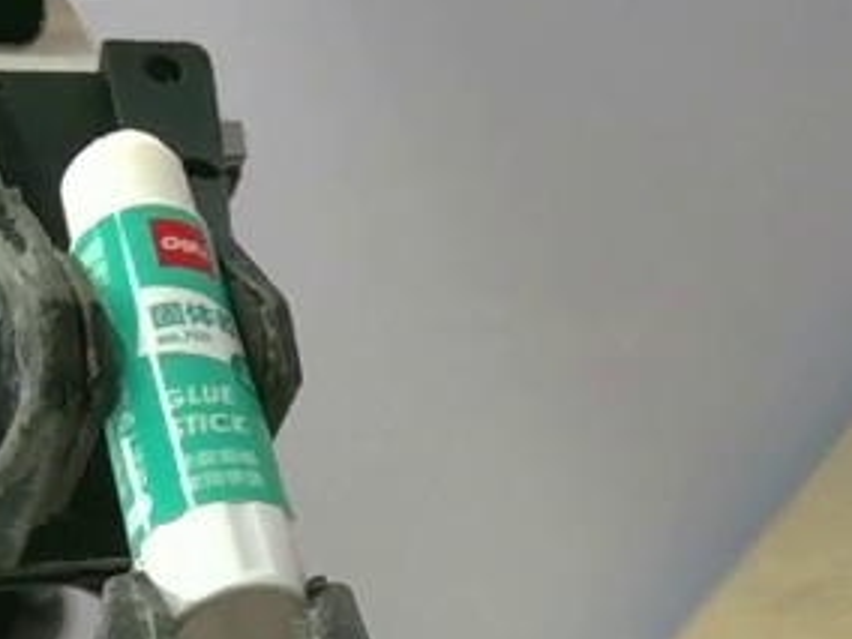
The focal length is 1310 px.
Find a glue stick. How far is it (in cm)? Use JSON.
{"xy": [190, 445], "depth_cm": 14.4}
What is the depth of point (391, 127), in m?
0.722
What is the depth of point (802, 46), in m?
0.729
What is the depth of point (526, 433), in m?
0.761
